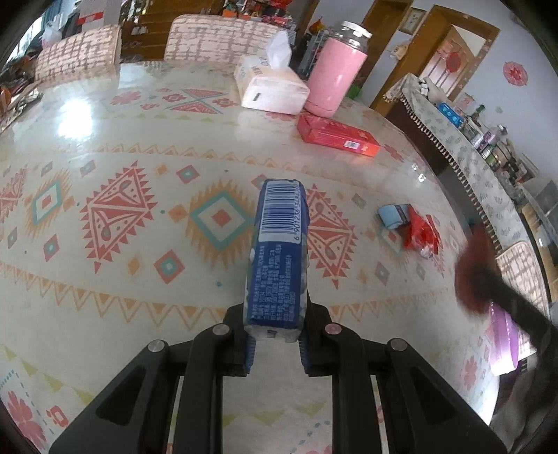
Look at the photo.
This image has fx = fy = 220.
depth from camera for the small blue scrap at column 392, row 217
It's 22 centimetres away.
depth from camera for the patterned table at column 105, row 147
It's 16 centimetres away.
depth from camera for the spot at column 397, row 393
It's 4 centimetres away.
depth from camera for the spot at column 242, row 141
It's 23 centimetres away.
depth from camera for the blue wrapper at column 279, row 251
It's 9 centimetres away.
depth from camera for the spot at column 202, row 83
It's 30 centimetres away.
